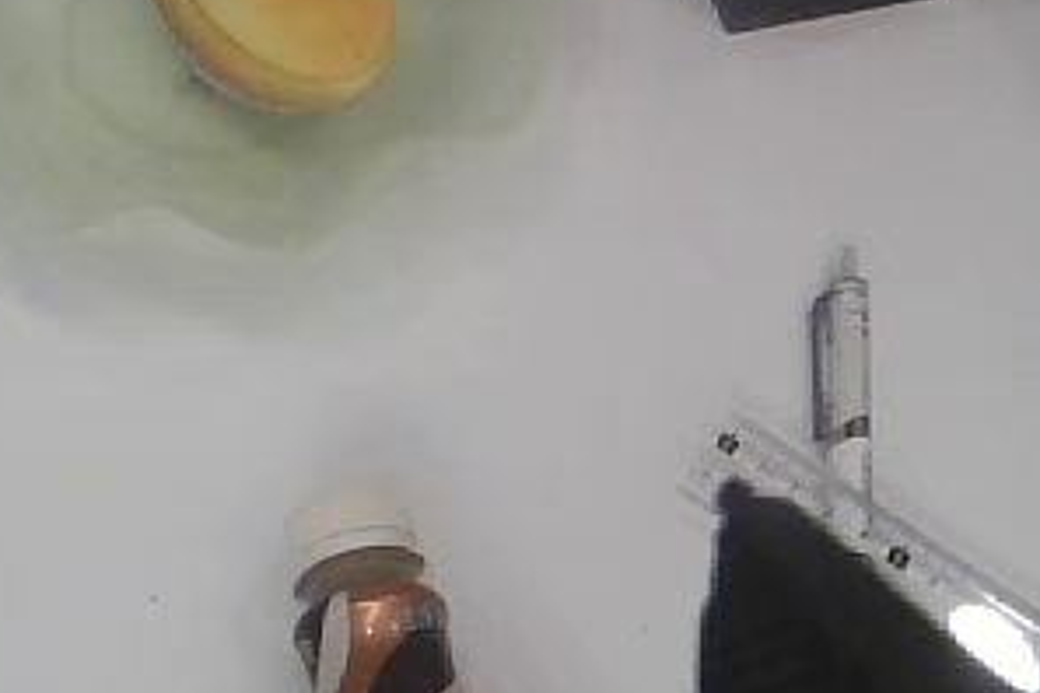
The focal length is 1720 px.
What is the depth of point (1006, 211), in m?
0.513
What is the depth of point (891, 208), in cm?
51.3
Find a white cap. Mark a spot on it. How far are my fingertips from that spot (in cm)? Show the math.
Where the fingertips would meet: pixel (318, 623), depth ≈ 12.0 cm
White cap: pixel (348, 516), depth ≈ 42.0 cm
Forward = object depth - fingertip depth = 42.0 - 12.0 = 30.0 cm
Right of the fingertips ≈ 1.3 cm
Down from the fingertips ≈ 5.3 cm
Total distance = √(forward² + right² + down²) = √(30.0² + 1.3² + 5.3²) = 30.5 cm
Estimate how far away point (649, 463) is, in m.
0.467
